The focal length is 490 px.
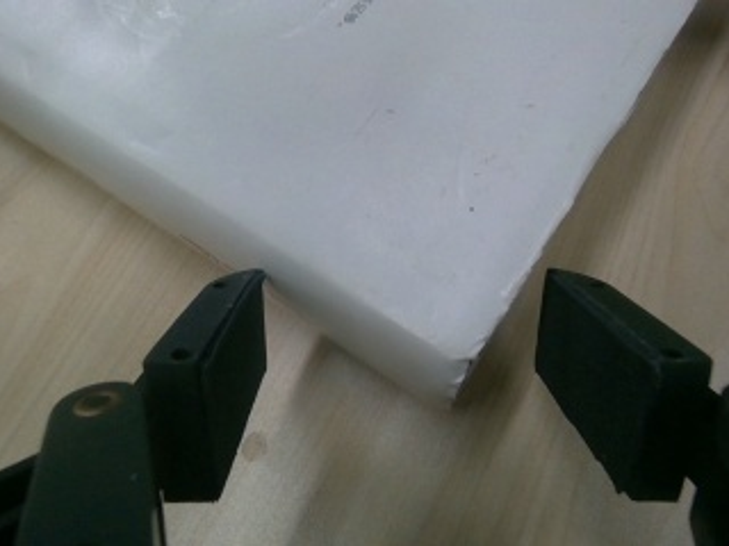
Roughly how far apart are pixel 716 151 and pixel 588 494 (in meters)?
0.097

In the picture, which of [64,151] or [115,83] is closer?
[115,83]

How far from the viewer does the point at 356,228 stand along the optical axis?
86mm

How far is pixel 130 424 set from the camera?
0.059m

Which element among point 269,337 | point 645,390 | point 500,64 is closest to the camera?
point 645,390

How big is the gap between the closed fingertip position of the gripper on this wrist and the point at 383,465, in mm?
38

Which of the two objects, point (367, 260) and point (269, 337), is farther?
point (269, 337)

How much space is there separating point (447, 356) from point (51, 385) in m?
0.110

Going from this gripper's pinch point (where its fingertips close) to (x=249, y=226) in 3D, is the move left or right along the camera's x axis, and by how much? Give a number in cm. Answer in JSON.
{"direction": "left", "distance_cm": 2.9}

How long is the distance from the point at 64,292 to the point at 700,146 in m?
0.182

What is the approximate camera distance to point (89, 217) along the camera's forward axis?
0.483 feet

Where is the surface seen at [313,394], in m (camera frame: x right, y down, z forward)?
(-0.013, 0.030, 0.121)

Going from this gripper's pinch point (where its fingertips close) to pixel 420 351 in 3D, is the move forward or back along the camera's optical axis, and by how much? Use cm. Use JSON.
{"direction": "back", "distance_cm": 3.2}

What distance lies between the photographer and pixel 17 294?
140 mm

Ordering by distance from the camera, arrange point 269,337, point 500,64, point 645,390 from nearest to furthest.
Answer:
point 645,390, point 500,64, point 269,337

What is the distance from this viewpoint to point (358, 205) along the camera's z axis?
0.287ft

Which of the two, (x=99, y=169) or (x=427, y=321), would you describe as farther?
(x=99, y=169)

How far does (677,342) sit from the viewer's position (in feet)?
0.223

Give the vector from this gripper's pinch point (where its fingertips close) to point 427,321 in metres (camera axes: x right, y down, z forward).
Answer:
(0.002, 0.001, -0.034)

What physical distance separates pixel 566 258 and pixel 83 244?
0.136m

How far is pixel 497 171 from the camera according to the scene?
0.296ft

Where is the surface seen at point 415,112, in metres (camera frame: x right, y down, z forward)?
(0.010, -0.031, 0.095)

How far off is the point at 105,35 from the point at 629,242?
0.138m

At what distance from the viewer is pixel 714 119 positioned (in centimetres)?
13.7

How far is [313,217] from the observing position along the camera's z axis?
88 millimetres

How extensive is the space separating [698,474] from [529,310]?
6.1 centimetres

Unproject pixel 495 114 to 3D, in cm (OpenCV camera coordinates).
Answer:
(2.5, -3.1, 9.5)
